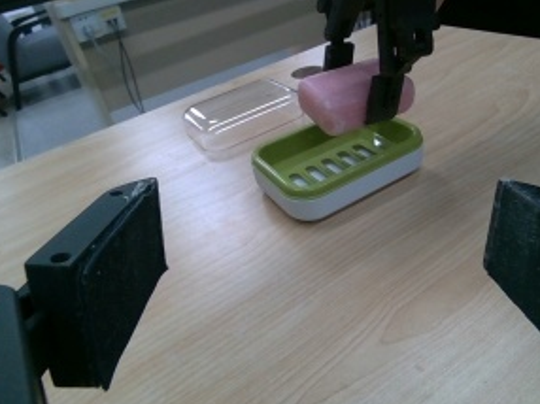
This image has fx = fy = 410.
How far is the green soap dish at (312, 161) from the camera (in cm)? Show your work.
Real size ≈ 13.2 cm
Edge pixels: (267, 192), (417, 129)
Size in the image = sqrt((417 - 267)^2 + (192 - 129)^2) = 163 px
Depth = focal length * real size / size in the image = 410 * 13.2 / 163 = 33.2 cm
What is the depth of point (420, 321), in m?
0.238
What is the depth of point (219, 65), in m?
1.565
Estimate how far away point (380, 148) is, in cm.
36.0
